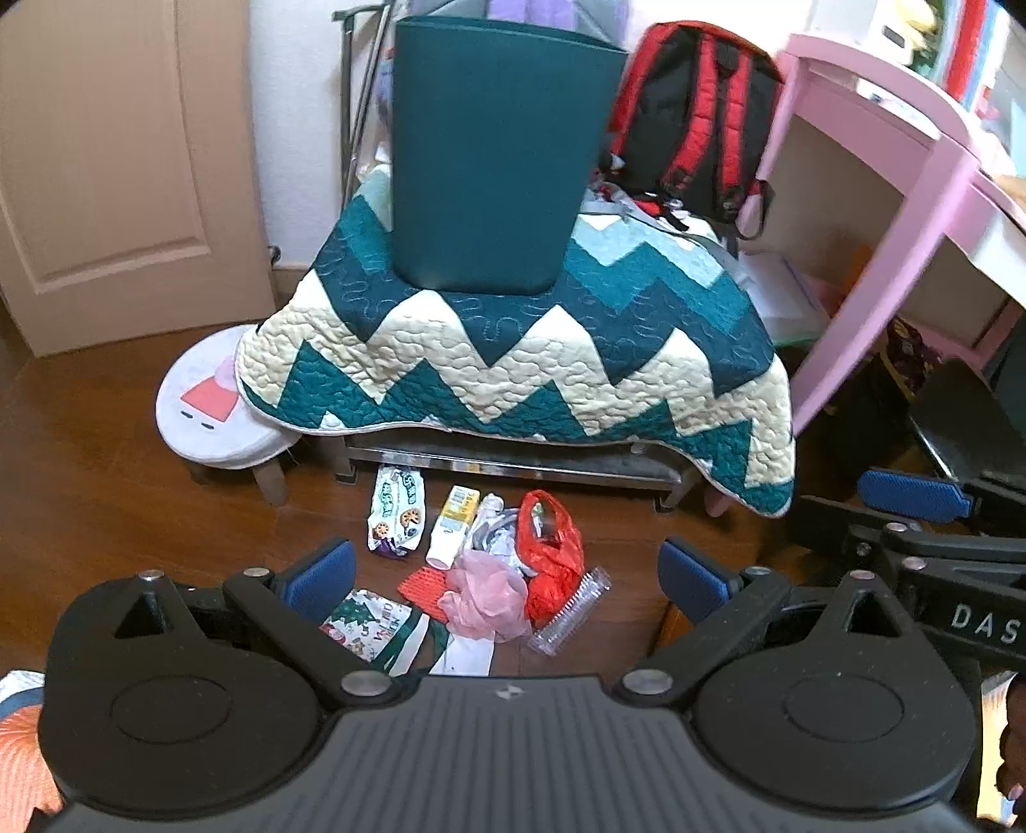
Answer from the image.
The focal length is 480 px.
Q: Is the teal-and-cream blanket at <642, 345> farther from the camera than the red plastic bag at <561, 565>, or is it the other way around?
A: The red plastic bag.
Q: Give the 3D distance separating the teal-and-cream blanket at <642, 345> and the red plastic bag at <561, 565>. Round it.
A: 13 in.
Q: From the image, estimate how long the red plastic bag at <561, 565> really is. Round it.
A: 7 in.
